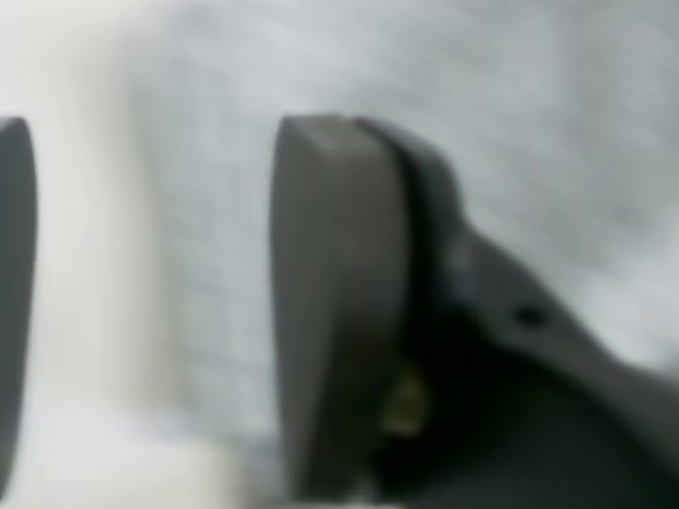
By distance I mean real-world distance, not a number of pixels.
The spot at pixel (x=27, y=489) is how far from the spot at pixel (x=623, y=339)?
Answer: 5.3 inches
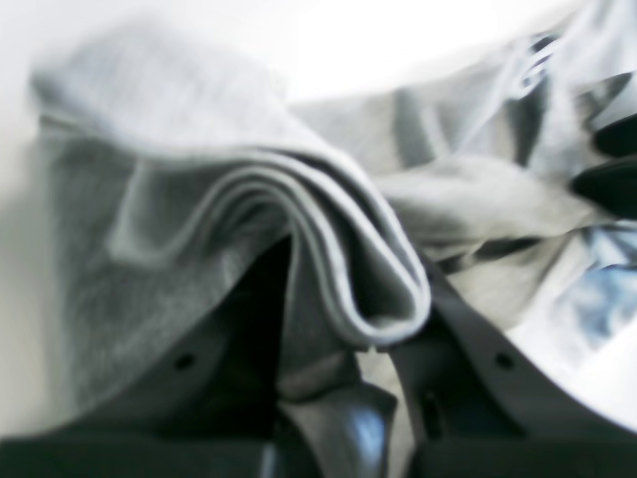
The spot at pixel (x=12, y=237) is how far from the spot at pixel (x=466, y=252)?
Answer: 7.5 inches
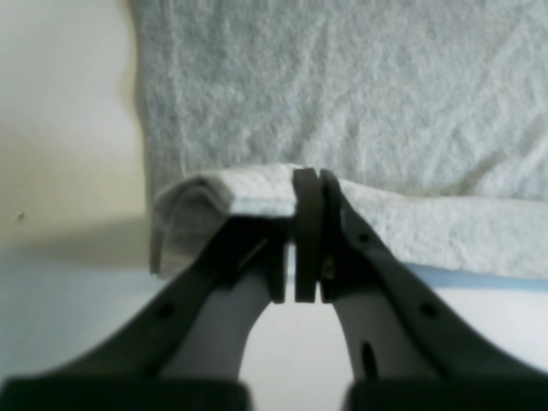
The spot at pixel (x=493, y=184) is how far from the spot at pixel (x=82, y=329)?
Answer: 11.9 inches
